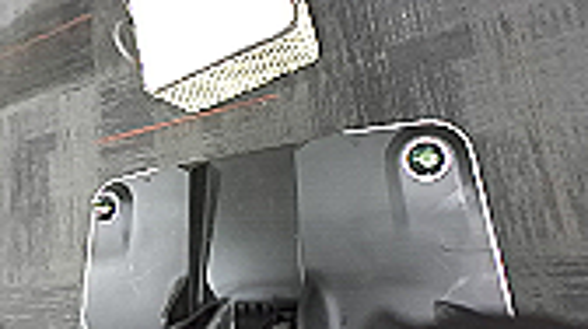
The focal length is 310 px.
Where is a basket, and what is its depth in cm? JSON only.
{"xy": [218, 43], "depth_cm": 62.9}
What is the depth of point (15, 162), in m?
1.106
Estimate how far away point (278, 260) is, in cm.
46.9
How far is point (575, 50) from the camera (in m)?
0.556
